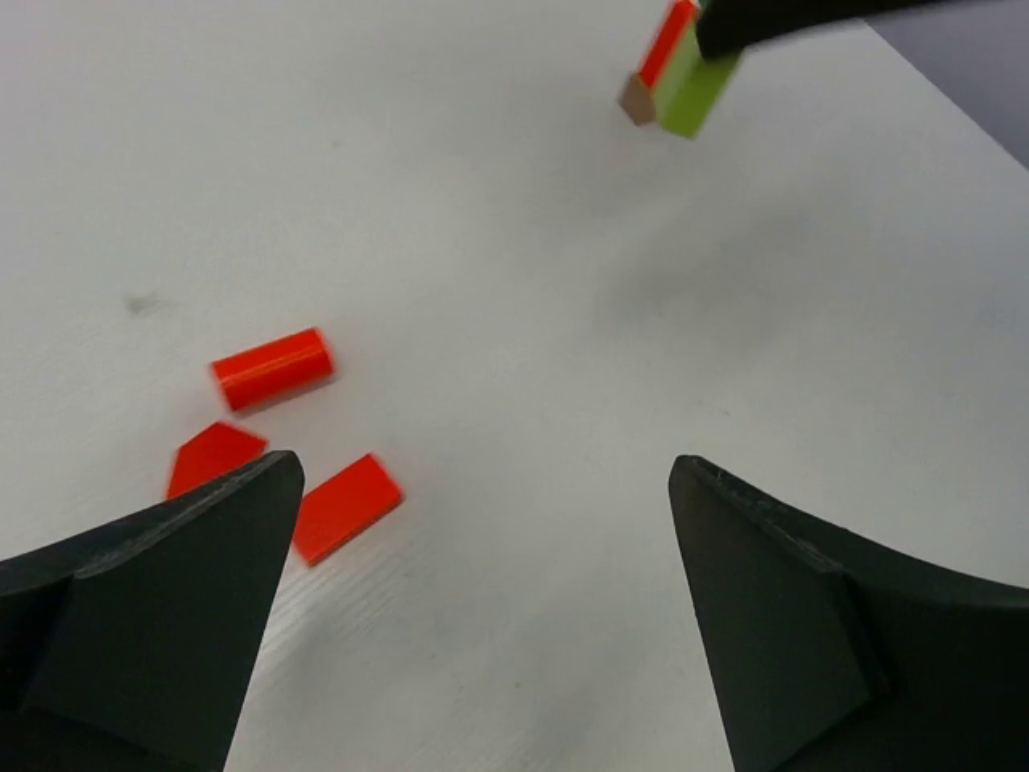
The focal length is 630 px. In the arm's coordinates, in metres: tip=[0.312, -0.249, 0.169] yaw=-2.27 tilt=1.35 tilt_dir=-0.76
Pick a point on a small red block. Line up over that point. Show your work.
Small red block: at (351, 499)
Where the gripper would land: (408, 579)
Offset right in the picture ≈ -0.029 m
Offset up in the picture ≈ 0.030 m
Picture right, in the arm's axes = (cos(yaw), sin(yaw)) = (cos(-2.27), sin(-2.27)) = (-0.644, -0.765)
Picture up, in the arm's axes = (-sin(yaw), cos(yaw)) = (0.765, -0.644)
Move = offset right · picture right + offset up · picture up = -0.029 · (-0.644, -0.765) + 0.030 · (0.765, -0.644) = (0.042, 0.003) m
Target = tip + move = (0.312, -0.249) + (0.042, 0.003) = (0.354, -0.246) m
Distance to move = √(0.042² + 0.003²) = 0.042 m
Lined up already (within 0.02 m)? 0.042 ≥ 0.02, so no
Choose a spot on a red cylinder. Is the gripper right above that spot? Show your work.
Red cylinder: at (259, 373)
Where the gripper would land: (408, 579)
Offset right in the picture ≈ -0.075 m
Offset up in the picture ≈ 0.080 m
Picture right, in the arm's axes = (cos(yaw), sin(yaw)) = (cos(-2.27), sin(-2.27)) = (-0.644, -0.765)
Picture up, in the arm's axes = (-sin(yaw), cos(yaw)) = (0.765, -0.644)
Move = offset right · picture right + offset up · picture up = -0.075 · (-0.644, -0.765) + 0.080 · (0.765, -0.644) = (0.110, 0.006) m
Target = tip + move = (0.312, -0.249) + (0.110, 0.006) = (0.422, -0.243) m
Distance to move = √(0.110² + 0.006²) = 0.110 m
Lined up (within 0.02 m)? 0.110 ≥ 0.02, so no
